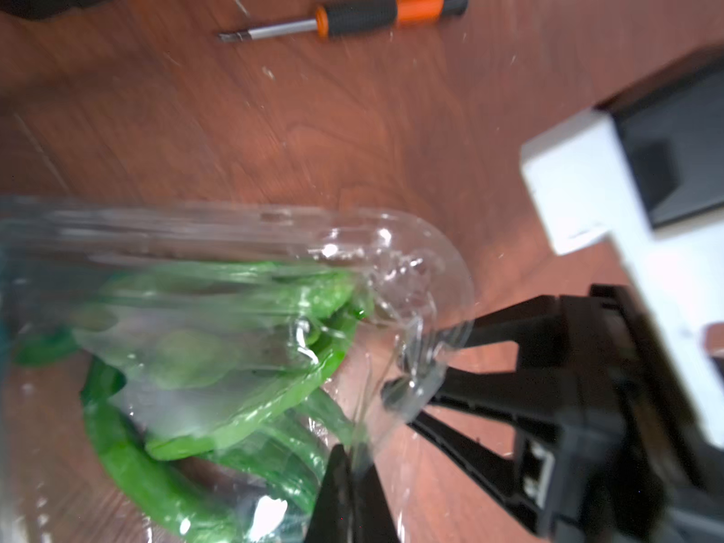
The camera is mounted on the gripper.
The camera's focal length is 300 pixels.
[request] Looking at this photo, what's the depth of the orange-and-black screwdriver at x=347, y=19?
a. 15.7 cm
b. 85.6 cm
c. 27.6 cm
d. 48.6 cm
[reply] a
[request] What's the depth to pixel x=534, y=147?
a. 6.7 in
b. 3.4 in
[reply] b
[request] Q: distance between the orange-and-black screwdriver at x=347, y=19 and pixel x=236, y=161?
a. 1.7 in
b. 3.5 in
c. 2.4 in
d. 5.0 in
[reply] b
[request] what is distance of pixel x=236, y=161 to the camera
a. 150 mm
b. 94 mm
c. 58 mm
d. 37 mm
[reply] a
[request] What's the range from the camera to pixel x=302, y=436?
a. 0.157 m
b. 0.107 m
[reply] a
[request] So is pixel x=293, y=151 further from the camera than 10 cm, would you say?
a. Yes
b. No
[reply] a
